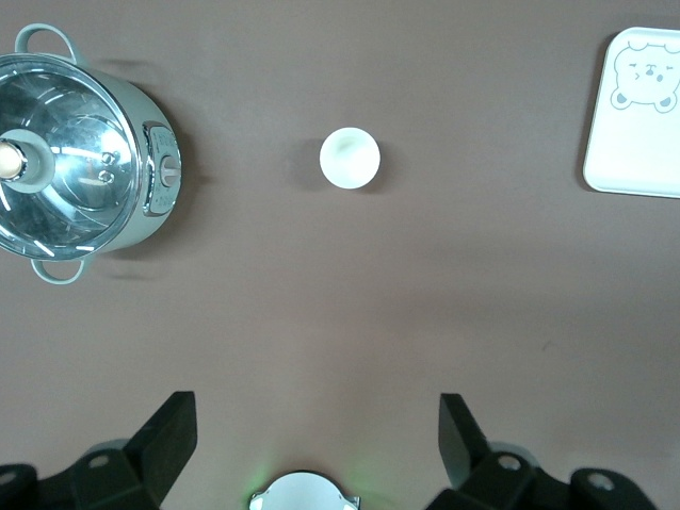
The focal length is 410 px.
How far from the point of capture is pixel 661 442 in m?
0.680

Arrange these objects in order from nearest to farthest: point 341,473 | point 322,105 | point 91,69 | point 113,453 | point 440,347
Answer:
point 113,453
point 91,69
point 322,105
point 440,347
point 341,473

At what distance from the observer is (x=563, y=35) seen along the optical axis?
1.874 ft

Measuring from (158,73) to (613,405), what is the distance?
0.882m

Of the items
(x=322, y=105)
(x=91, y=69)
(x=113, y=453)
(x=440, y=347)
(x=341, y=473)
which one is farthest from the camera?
(x=341, y=473)

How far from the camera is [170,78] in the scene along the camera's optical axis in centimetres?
59.9

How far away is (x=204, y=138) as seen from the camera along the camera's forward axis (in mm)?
613

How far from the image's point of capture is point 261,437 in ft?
2.301

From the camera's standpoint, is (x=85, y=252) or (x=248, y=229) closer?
(x=85, y=252)

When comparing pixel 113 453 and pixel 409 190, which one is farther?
pixel 409 190

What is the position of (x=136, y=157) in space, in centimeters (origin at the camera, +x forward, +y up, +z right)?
(48.8, 11.6, -24.0)

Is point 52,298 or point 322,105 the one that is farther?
point 52,298

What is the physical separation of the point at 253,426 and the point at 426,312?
13.85 inches

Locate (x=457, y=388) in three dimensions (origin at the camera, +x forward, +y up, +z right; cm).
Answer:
(67.3, -21.9, 19.4)

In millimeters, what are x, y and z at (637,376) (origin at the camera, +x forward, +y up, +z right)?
(660, -198, 485)

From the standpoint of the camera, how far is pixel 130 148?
1.602 feet

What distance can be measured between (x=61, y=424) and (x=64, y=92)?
1.804 ft

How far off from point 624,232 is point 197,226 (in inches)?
25.60

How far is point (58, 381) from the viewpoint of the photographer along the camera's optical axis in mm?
694

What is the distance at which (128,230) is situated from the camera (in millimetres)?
523

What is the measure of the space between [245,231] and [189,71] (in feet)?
0.797

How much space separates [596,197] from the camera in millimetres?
610

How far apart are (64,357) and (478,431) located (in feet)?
2.507
